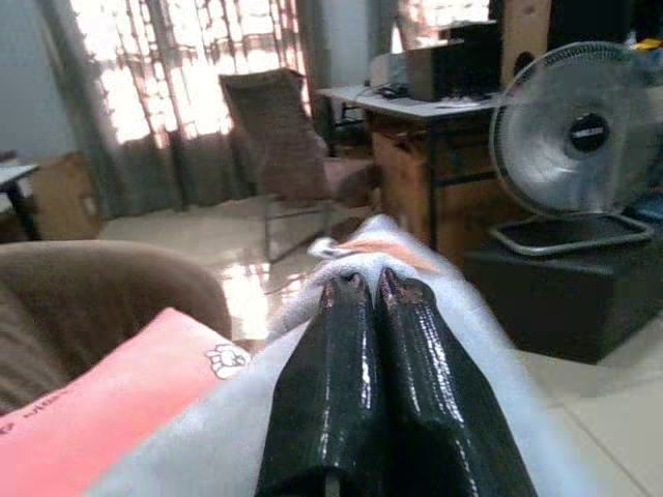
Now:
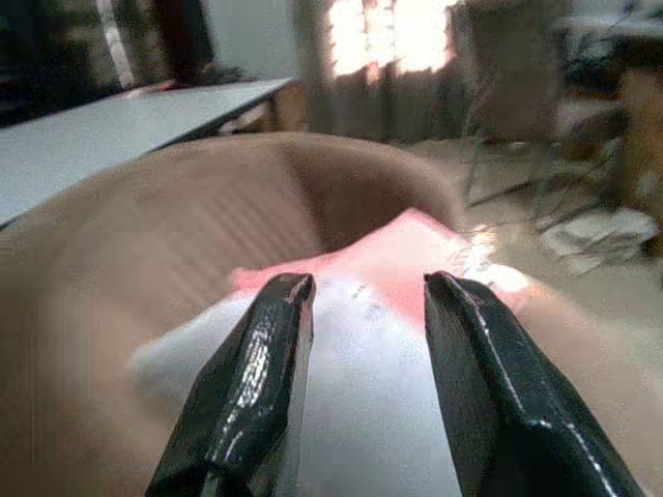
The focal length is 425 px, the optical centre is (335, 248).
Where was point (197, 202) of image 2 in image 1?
out of view
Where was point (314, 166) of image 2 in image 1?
[36, 282]
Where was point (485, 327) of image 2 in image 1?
on the gripper
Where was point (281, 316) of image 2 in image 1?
on the gripper
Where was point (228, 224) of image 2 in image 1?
out of view
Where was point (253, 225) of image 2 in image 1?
out of view
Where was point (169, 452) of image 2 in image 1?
on the gripper
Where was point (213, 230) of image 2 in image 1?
out of view
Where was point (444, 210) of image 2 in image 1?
[199, 301]
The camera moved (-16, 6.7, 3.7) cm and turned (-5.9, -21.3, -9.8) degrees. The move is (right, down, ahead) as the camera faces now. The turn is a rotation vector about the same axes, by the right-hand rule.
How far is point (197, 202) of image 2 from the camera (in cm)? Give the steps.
Same point in image 1: out of view, so can't triangulate
Depth ≈ 61.4 cm
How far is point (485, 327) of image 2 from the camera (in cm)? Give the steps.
Same point in image 1: it moves with the camera, so can't triangulate
Depth ≈ 7.3 cm
